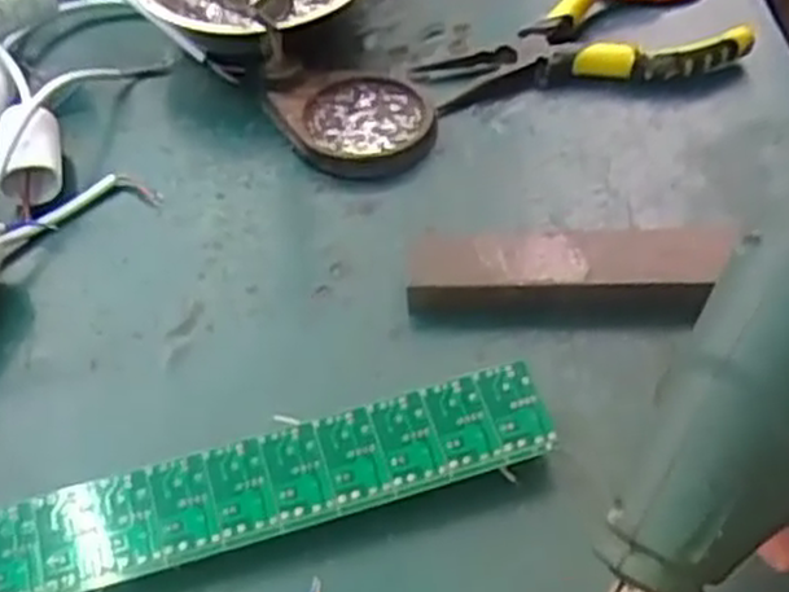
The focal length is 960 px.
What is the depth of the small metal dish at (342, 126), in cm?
46.2
